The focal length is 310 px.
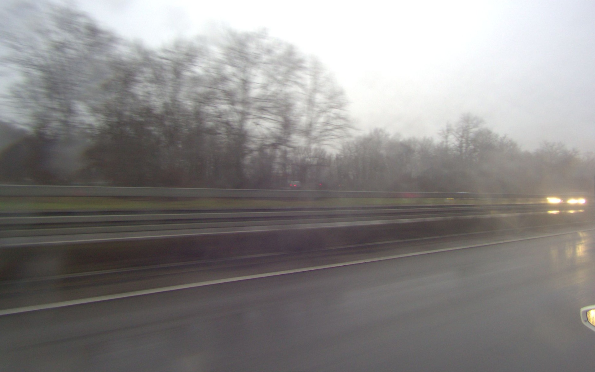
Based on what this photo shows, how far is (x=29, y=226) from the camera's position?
16.9 ft

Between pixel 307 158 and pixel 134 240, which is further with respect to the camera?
pixel 307 158

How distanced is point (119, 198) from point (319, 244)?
164 inches

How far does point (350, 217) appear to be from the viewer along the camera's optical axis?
860 cm

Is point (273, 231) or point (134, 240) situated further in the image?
point (273, 231)

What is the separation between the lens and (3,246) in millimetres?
5134

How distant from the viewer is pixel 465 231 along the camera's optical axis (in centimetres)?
1001

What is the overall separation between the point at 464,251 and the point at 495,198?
25.7 feet

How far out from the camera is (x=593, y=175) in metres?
20.5

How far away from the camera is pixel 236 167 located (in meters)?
33.2

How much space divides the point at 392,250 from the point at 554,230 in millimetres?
8162

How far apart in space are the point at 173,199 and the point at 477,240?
8227 millimetres

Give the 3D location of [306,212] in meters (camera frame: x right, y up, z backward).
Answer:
(0.16, -0.59, -7.80)

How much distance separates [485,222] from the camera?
1123 cm

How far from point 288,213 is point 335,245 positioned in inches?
53.7

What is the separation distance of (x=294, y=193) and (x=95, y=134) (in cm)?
2767

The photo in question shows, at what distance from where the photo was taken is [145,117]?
3084 centimetres

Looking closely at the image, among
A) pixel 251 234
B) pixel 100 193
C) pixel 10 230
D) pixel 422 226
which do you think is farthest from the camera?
pixel 422 226

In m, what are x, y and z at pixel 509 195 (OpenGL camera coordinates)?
(9.79, -0.34, -14.22)

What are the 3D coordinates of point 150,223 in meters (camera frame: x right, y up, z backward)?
(-2.93, -0.66, -5.97)

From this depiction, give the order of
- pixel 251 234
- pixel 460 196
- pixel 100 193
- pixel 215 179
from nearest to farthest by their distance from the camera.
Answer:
pixel 100 193 < pixel 215 179 < pixel 251 234 < pixel 460 196

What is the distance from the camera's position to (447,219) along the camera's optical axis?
1040 cm

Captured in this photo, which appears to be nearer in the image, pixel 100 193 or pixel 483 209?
pixel 100 193
